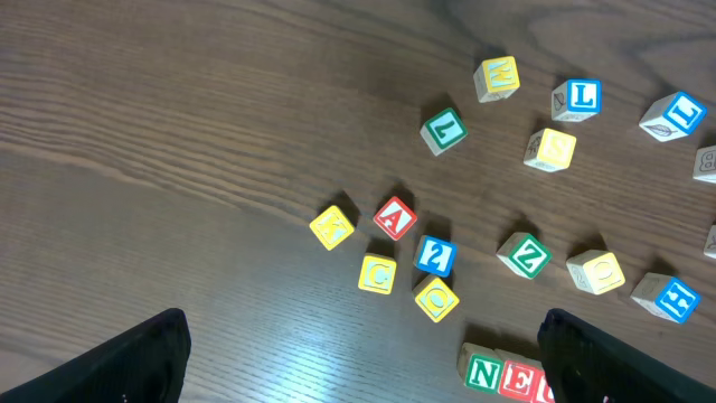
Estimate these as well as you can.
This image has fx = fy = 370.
<question>What lateral offset do the fingertips have to make up to be aligned with the yellow cube @ <331, 227>? Reply in plain English.</question>
<answer>Around 26mm to the left.</answer>
<question>From the fingertips, how far forward (along the gripper axis) is the yellow block @ <378, 269>? Reply in plain English.</question>
<answer>About 194mm.</answer>
<question>After a 90mm push forward along its pointing axis, is the end effector still shy of the yellow cube @ <331, 227>?</question>
<answer>yep</answer>
<question>Is the yellow block @ <378, 269> sitting left or right of the fingertips? Reply in plain English.</question>
<answer>Right.</answer>
